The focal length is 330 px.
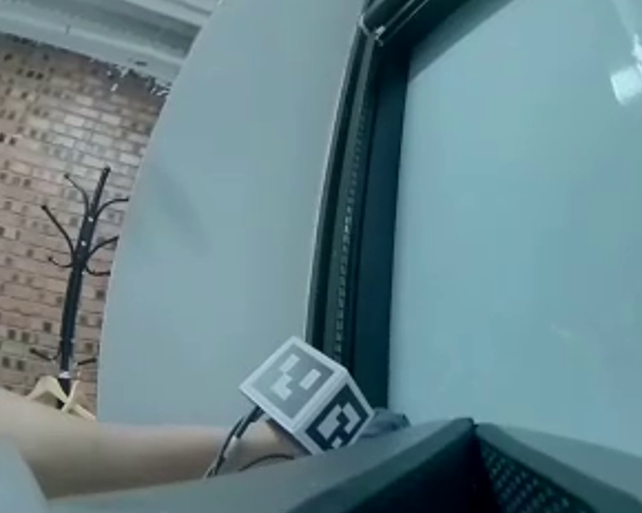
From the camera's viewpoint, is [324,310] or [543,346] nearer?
[543,346]

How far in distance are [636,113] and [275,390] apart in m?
0.384

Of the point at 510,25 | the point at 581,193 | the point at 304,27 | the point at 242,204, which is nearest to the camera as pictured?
the point at 581,193

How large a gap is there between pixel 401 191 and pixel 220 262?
290 millimetres

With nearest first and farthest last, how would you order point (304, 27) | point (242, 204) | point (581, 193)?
point (581, 193) < point (242, 204) < point (304, 27)

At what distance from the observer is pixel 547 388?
231 millimetres

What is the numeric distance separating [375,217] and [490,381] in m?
0.302

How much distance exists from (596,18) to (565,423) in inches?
16.60

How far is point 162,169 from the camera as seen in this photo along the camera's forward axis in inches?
19.43

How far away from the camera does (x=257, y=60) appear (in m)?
0.573

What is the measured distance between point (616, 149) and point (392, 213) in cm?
34.8

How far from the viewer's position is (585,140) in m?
0.232

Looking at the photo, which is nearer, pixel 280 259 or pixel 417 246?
pixel 417 246

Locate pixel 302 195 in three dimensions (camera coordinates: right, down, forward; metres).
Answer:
(-0.032, -0.098, 0.562)

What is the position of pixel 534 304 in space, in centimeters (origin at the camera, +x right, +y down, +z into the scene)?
(19.1, 4.6, 26.0)

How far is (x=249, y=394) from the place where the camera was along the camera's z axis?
0.268 m

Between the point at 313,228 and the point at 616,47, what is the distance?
1.577 ft

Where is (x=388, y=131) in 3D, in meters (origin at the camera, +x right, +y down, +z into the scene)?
(0.104, -0.213, 0.548)

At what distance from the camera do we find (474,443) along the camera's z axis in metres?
0.088

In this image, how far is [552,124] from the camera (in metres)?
0.271

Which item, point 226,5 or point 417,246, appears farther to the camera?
point 226,5

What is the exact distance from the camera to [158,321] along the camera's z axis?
46.1 centimetres

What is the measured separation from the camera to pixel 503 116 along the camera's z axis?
340 mm
